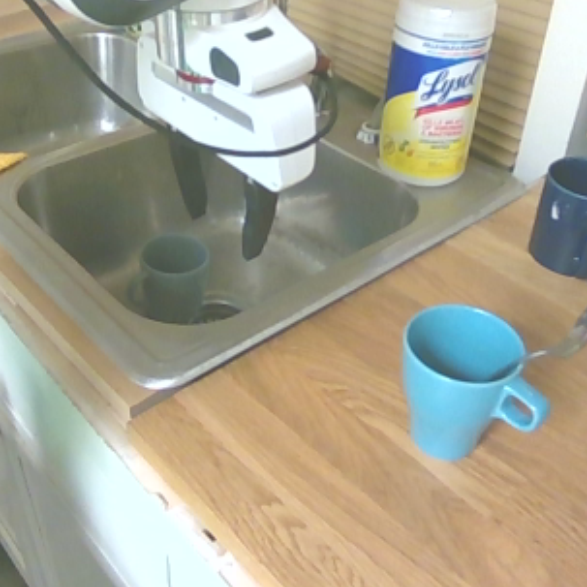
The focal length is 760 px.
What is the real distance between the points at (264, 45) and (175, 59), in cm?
7.2
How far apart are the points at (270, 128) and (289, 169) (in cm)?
3.8
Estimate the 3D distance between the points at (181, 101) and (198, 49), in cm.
9.3
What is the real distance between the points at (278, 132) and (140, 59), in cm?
18.4
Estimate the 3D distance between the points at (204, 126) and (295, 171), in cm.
9.6
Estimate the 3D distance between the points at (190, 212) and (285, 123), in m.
0.20
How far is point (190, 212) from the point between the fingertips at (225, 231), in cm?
4.2
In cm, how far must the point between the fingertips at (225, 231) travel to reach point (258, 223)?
6.7
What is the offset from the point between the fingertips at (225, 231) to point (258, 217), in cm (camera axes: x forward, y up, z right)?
-6.6, 0.9, 2.8
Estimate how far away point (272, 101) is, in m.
0.53
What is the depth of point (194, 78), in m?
0.57
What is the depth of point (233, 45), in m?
0.53
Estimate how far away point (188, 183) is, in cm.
69.3
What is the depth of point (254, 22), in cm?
54.2
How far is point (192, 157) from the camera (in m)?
0.68
